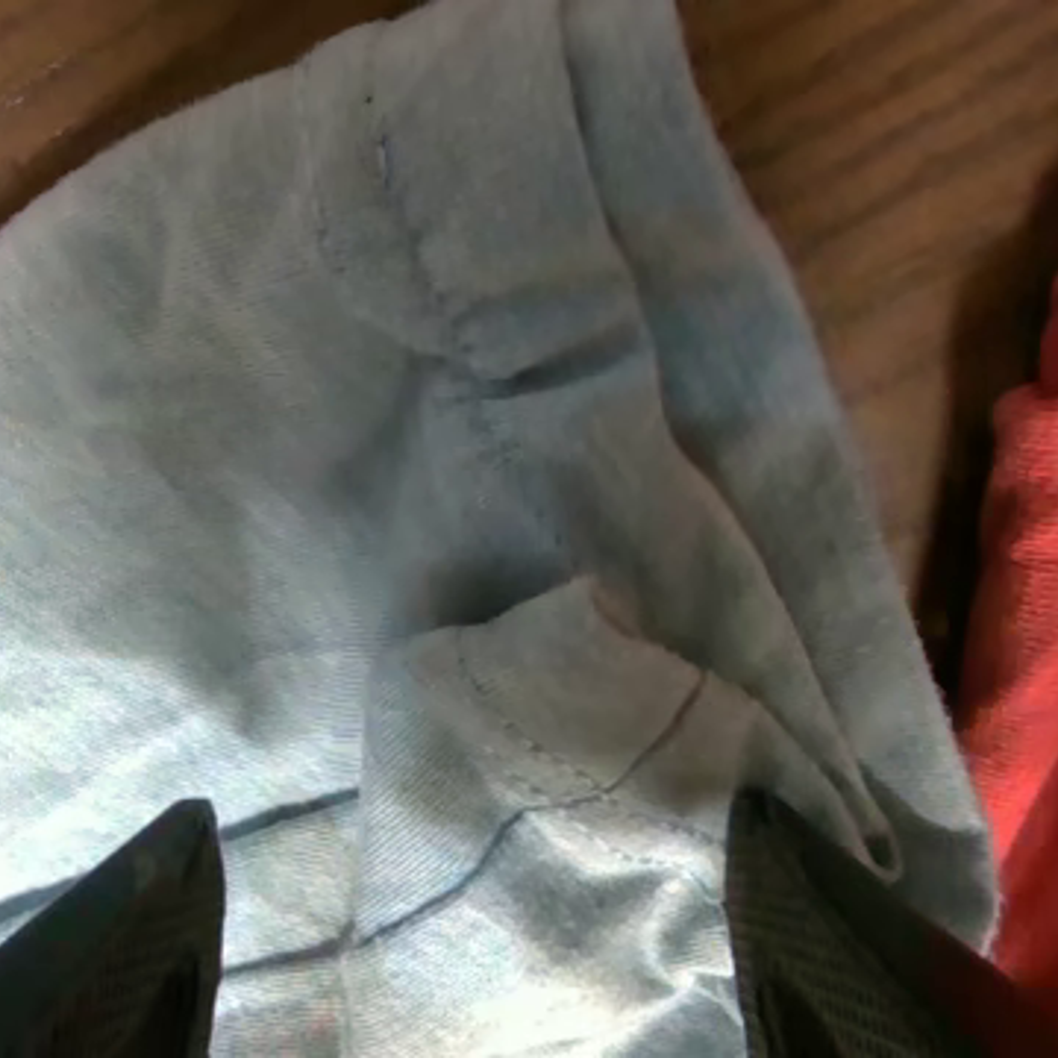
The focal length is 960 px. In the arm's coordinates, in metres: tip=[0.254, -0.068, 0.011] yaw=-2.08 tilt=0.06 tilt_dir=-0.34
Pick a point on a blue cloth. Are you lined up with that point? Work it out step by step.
Blue cloth: at (506, 706)
Going straight down, the gripper lands at: (466, 834)
Gap right in the image ~ 0.004 m
Gap up in the image ~ 0.016 m
Image right, in the arm's axes = (cos(yaw), sin(yaw)) = (cos(-2.08), sin(-2.08)) = (-0.487, -0.873)
Image up, in the arm's axes = (-sin(yaw), cos(yaw)) = (0.873, -0.487)
Move = gap right * image right + gap up * image up = 0.004 * (-0.487, -0.873) + 0.016 * (0.873, -0.487) = (0.012, -0.011) m
Goal = tip + move = (0.254, -0.068) + (0.012, -0.011) = (0.266, -0.079) m
Length of the move = sqrt(0.012**2 + (-0.011)**2) = 0.016 m
Lined up (within 0.02 m)? 0.016 < 0.02, so yes
